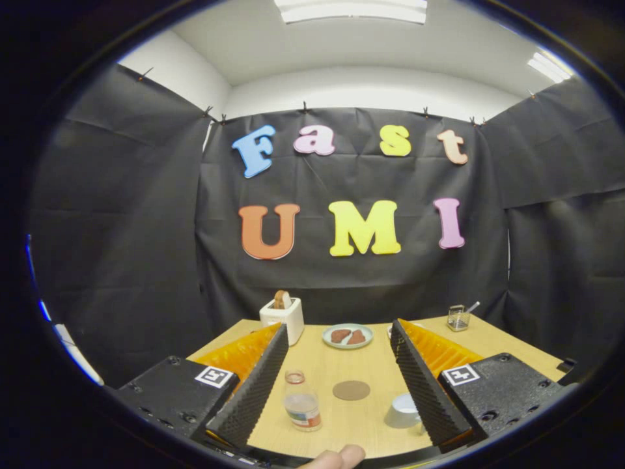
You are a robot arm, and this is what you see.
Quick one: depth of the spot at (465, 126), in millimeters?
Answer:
1034
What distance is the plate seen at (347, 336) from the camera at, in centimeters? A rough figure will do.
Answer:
73
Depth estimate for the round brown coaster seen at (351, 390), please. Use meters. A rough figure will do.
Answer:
0.40
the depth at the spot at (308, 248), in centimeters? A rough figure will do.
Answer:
105
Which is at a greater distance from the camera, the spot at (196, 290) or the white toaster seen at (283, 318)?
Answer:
spot at (196, 290)
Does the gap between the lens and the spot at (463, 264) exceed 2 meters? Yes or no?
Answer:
No.
